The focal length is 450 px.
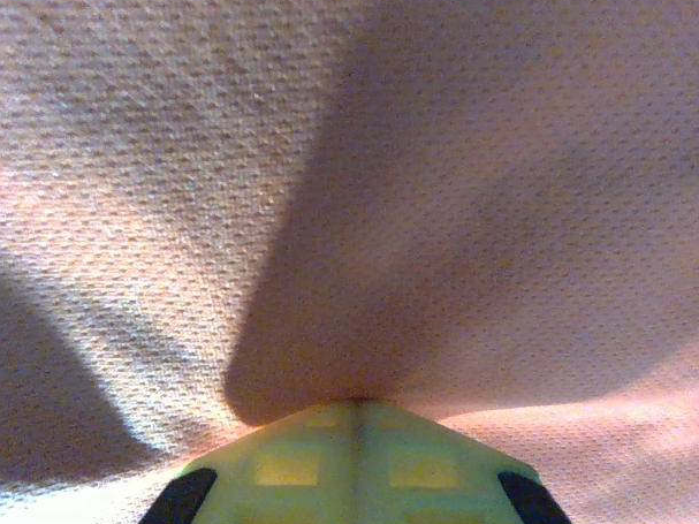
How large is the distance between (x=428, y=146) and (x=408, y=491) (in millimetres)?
50

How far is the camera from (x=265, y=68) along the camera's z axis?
0.210 ft

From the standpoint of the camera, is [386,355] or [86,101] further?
[386,355]

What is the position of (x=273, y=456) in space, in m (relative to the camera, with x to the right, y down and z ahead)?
(-0.012, 0.030, 0.070)

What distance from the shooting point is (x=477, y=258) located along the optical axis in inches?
3.10

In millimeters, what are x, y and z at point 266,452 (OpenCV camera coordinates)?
(-13, 30, 70)

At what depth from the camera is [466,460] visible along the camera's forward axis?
6.6cm

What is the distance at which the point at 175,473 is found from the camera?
0.296 feet

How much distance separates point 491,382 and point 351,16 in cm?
7.0

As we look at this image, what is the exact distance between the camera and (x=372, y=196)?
0.238 feet

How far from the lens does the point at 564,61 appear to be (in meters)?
0.068

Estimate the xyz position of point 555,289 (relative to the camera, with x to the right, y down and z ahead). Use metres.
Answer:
(0.038, 0.005, 0.082)

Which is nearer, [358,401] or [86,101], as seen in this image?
[86,101]

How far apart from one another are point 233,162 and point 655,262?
78mm

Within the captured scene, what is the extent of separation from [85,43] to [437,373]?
7.8 centimetres

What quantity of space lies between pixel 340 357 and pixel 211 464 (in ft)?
0.092

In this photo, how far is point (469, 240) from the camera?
0.077m

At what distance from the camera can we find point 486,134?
71 mm

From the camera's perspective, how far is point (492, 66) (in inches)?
2.65

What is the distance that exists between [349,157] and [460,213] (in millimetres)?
21
